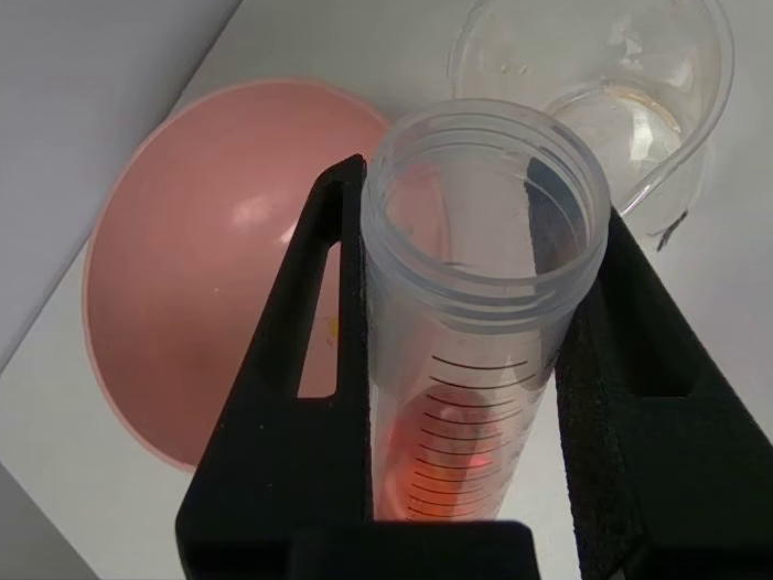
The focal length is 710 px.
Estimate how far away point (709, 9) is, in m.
0.307
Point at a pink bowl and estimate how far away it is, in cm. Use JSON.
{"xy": [192, 234], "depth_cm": 32.1}
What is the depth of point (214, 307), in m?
0.325
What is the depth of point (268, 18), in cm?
38.1
